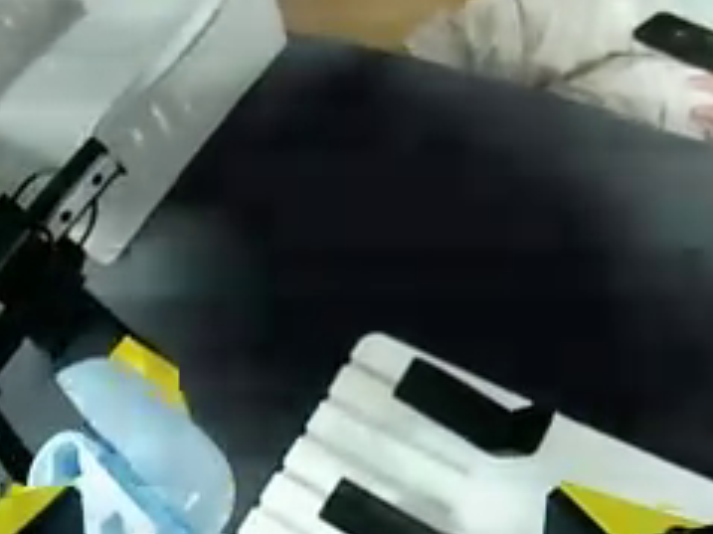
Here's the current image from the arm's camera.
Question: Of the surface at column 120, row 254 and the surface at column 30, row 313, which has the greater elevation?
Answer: surface at column 30, row 313

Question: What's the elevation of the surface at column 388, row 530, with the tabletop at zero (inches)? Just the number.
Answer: 1

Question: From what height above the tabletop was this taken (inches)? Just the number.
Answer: 11

